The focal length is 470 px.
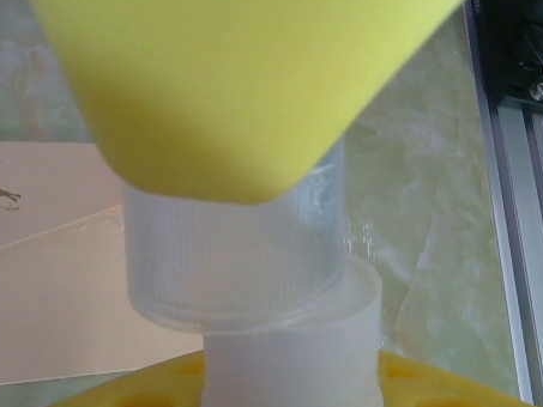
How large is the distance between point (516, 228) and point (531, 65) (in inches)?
5.20

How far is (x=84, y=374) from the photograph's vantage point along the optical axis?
0.663 feet

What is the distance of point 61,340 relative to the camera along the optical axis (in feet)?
0.67

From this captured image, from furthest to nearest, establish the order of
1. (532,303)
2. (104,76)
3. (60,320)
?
(532,303), (60,320), (104,76)

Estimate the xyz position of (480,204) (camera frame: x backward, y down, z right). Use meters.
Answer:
(-0.293, 0.000, 0.132)

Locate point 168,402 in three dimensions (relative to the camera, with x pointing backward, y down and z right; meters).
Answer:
(-0.073, 0.030, -0.016)

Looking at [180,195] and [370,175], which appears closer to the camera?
[180,195]

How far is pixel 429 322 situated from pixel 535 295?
7.7 cm

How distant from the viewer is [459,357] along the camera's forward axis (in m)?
0.25

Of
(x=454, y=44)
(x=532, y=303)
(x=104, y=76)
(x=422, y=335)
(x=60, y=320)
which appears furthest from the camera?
(x=454, y=44)

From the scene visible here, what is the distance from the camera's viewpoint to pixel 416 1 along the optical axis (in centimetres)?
2.7

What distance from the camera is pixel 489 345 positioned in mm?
259

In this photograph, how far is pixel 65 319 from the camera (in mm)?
207

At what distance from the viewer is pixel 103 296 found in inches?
8.41

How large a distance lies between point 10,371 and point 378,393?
183mm

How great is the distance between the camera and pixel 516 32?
343mm

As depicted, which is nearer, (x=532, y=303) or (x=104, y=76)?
(x=104, y=76)

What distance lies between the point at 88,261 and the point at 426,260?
0.588 feet

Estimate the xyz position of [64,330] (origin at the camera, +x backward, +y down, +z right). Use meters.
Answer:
(-0.205, 0.055, -0.089)

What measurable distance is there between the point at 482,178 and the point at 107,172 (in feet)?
0.75

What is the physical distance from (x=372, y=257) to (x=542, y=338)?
0.373ft

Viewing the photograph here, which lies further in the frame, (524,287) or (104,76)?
(524,287)

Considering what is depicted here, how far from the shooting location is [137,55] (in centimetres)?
3.0
